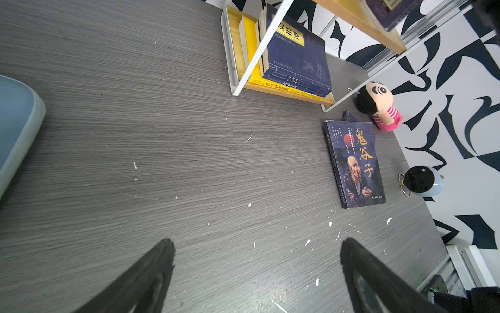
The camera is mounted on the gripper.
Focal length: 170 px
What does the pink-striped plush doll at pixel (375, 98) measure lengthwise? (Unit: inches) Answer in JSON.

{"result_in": 7.0}

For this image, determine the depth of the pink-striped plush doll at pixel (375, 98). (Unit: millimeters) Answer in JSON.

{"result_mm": 560}

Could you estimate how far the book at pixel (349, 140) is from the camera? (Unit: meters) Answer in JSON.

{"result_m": 0.470}

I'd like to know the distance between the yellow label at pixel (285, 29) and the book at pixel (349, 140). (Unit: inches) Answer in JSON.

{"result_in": 11.9}

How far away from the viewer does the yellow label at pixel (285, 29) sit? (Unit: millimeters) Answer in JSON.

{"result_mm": 370}

